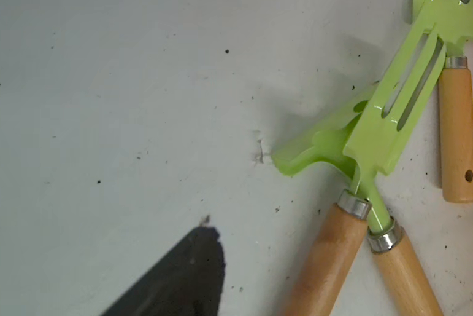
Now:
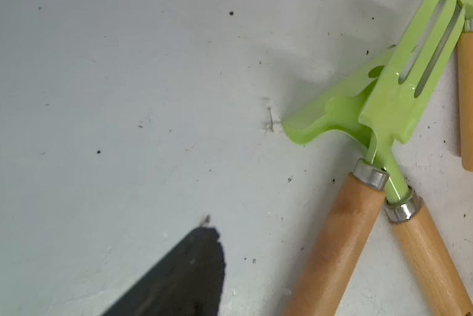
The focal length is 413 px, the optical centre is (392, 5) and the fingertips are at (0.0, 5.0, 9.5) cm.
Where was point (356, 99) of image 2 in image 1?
[341, 132]
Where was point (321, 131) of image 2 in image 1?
[307, 162]
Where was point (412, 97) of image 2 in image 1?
[395, 130]
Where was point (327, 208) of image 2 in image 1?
[312, 237]
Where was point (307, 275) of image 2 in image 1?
[291, 303]
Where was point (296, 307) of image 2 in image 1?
out of view
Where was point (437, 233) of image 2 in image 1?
[418, 263]
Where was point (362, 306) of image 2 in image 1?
out of view
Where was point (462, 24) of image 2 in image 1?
[443, 61]
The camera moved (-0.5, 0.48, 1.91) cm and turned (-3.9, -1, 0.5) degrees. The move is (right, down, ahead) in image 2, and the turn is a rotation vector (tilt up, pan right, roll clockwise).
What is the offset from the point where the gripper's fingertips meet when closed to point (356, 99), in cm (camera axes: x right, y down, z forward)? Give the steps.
Same point in image 1: (341, 132)
Lens distortion: small
Without the rotation = (341, 132) rotated by (3.9, 1, -0.5) degrees = (350, 102)
Disparity in x = 350 - 356 = -6 px, too small to triangulate
Depth by eye ≈ 21.4 cm
Right of the camera ≈ -1.8 cm
Down from the camera ≈ 4.6 cm
From the fingertips = (right, down, depth) - fingertips = (-1.8, 4.6, 21.4) - (0.0, 5.0, 9.5) = (-1.8, -0.4, 11.9) cm
Between the fingers? no
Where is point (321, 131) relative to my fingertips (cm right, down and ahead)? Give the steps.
Same point in image 1: (307, 162)
Lens distortion: small
Without the rotation = (307, 162) rotated by (3.9, 1, -0.5) degrees = (318, 131)
Disparity in x = 318 - 321 = -3 px, too small to triangulate
Depth by eye ≈ 21.1 cm
Right of the camera ≈ -3.6 cm
Down from the camera ≈ 6.0 cm
From the fingertips = (right, down, depth) - fingertips = (-3.6, 6.0, 21.1) - (0.0, 5.0, 9.5) = (-3.6, 1.0, 11.6) cm
Between the fingers? no
